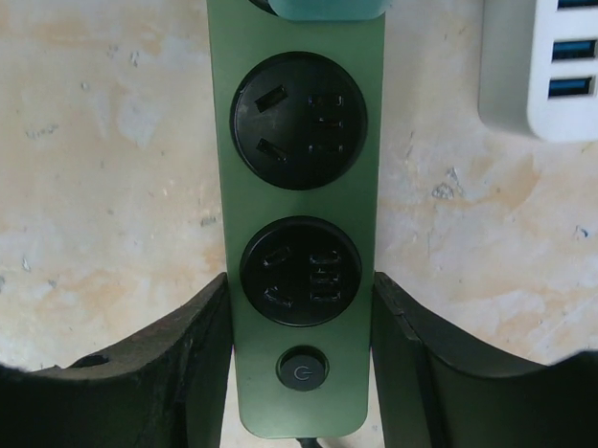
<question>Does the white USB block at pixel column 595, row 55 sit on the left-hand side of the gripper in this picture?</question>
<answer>No.</answer>
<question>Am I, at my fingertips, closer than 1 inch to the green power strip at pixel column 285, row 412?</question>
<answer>No.</answer>
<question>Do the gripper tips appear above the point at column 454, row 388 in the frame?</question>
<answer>Yes.</answer>
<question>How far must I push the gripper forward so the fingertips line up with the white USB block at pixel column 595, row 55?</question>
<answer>0.9 inches.</answer>
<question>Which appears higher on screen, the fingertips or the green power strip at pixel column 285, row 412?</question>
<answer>The fingertips.</answer>
